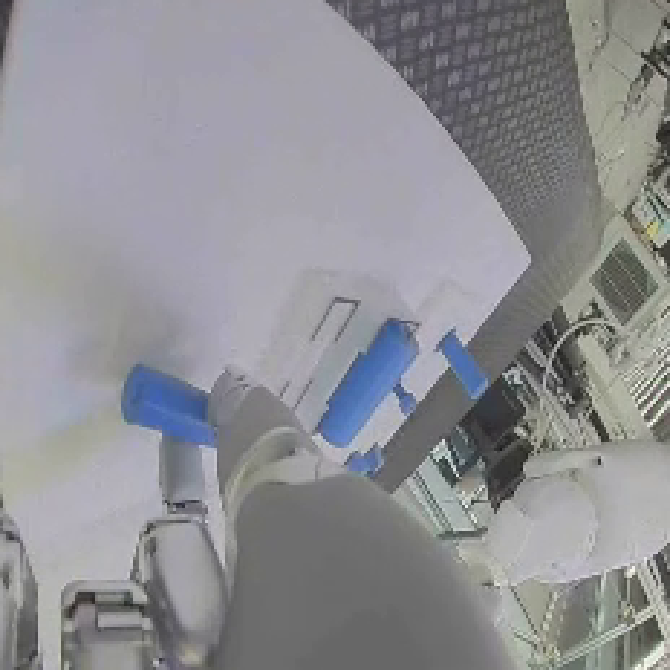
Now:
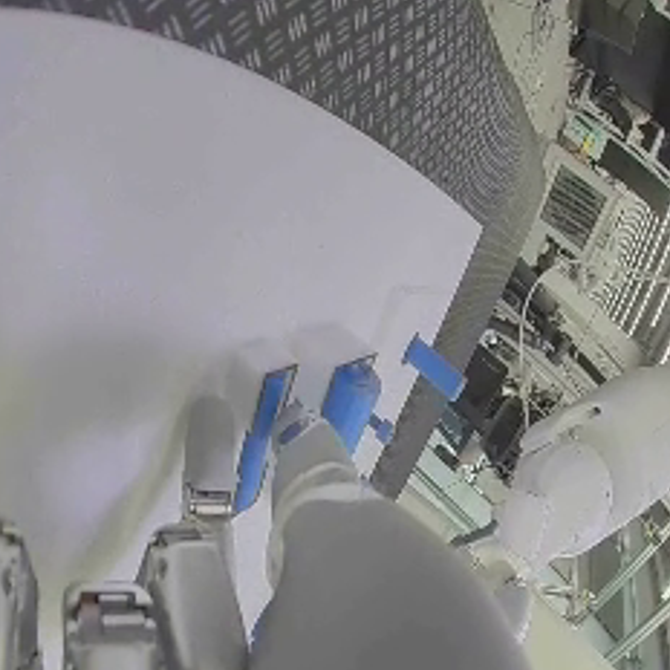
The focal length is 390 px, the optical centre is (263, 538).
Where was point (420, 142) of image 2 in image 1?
[488, 156]
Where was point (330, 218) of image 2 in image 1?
[409, 195]
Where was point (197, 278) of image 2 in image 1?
[303, 197]
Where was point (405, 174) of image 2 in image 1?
[475, 185]
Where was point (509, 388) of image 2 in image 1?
[522, 429]
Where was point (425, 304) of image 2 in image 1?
[467, 306]
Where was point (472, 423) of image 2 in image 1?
[480, 450]
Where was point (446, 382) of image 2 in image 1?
[472, 383]
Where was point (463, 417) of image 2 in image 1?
[473, 442]
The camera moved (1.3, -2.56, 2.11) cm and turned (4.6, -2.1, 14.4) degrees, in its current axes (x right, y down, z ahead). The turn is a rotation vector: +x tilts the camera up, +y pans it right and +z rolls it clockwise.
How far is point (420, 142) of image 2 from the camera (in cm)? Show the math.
Same point in image 1: (488, 156)
Lens distortion: too large to triangulate
Depth by eye ≈ 13.3 cm
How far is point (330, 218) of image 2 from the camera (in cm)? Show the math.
Same point in image 1: (409, 195)
Lens distortion: too large to triangulate
Depth by eye ≈ 11.8 cm
